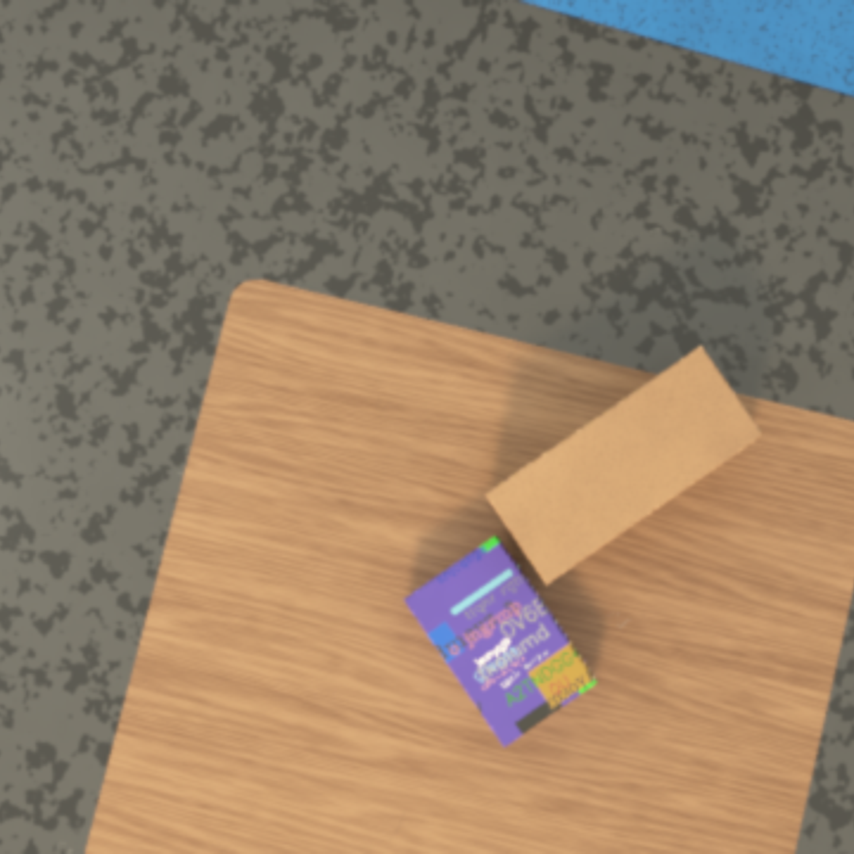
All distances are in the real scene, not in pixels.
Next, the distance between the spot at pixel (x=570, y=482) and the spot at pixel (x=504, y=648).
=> about 3.2 inches
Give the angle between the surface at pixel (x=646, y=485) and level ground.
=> about 0°
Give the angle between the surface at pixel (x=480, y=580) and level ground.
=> about 0°
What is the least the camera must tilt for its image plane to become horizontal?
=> about 7°
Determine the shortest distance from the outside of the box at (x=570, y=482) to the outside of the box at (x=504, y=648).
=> about 0.3 inches
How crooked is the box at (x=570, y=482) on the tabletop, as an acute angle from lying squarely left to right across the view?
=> about 34°
